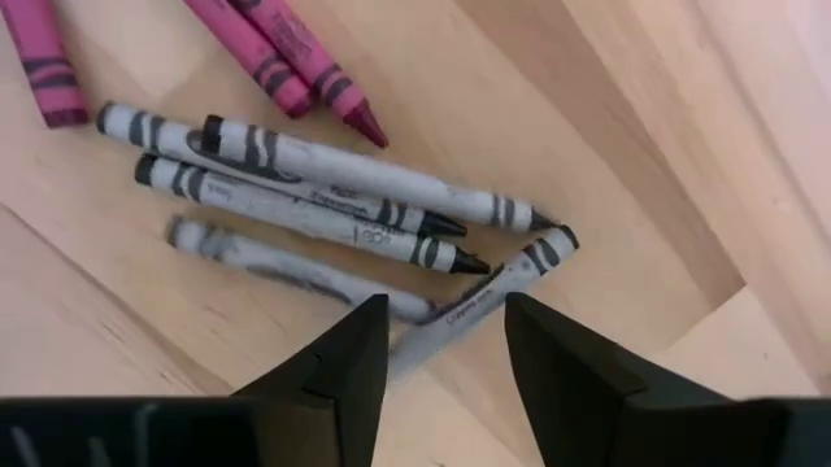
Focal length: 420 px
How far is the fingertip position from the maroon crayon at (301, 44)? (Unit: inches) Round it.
Around 3 in to the maroon crayon at (301, 44).
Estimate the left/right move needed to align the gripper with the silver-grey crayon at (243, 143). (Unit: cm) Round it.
For the silver-grey crayon at (243, 143): 5 cm left.
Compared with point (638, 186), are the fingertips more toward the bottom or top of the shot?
The fingertips are closer to the bottom edge than point (638, 186).
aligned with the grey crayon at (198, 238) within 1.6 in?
no
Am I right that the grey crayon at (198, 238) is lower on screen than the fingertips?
No.
